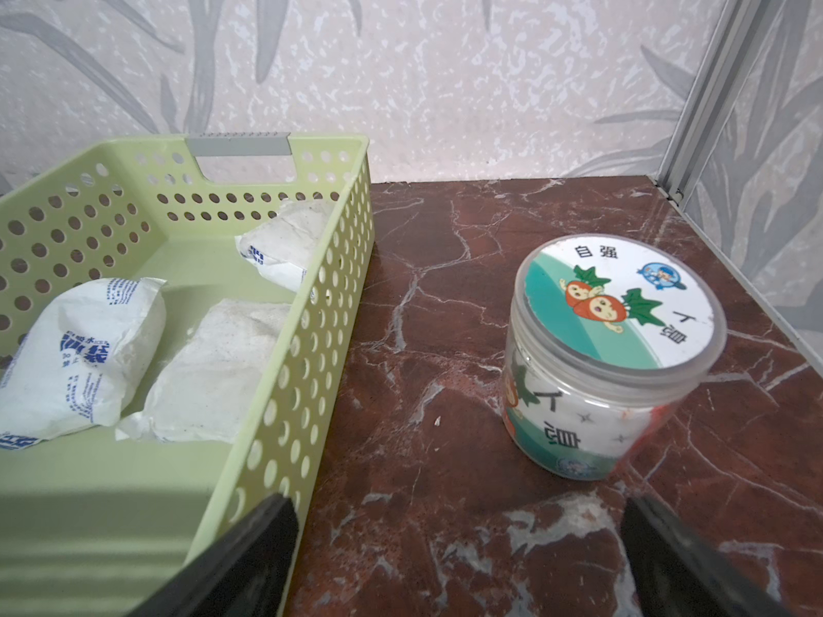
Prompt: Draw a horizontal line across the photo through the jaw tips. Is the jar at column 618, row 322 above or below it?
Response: Above

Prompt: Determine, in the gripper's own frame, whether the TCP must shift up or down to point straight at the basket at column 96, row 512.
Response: Down

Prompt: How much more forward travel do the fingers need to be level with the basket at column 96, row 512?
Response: 4.7 centimetres

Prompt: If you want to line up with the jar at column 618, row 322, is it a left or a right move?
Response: Right

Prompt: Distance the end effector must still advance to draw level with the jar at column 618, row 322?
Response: 5.9 centimetres

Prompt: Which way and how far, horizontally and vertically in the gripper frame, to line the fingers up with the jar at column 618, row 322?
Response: 6.2 centimetres to the right / 2.3 centimetres up

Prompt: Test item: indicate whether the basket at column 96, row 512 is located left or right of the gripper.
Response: Left

